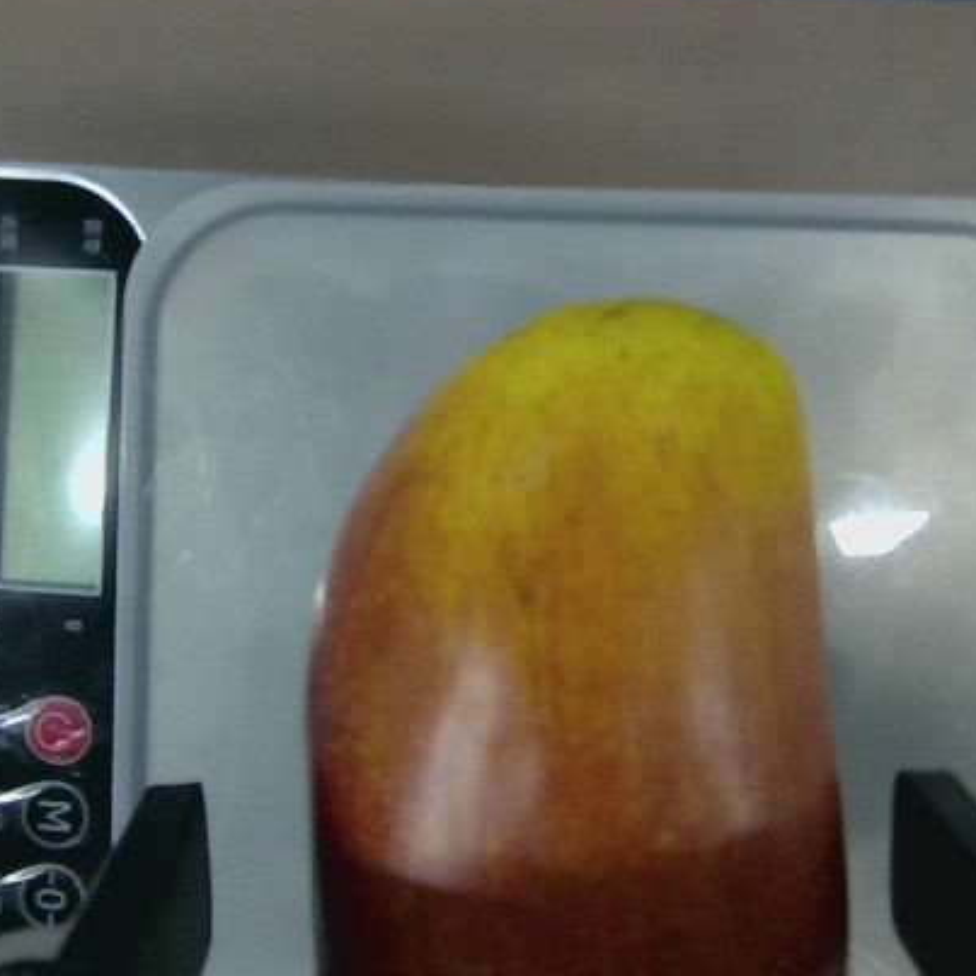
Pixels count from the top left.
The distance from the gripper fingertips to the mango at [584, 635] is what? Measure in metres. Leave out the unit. 0.051
